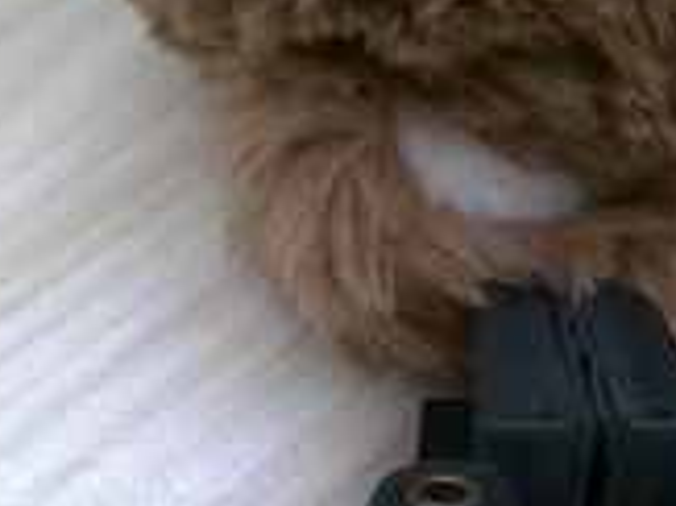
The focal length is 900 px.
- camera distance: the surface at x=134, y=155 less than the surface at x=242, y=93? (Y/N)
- N
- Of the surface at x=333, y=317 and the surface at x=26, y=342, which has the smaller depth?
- the surface at x=333, y=317
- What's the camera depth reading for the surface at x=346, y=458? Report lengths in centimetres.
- 11.2 cm
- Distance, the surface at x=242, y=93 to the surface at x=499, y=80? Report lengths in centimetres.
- 2.9 cm
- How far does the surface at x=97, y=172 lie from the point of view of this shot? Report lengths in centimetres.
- 14.3 cm
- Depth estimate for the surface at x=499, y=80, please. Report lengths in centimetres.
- 8.8 cm
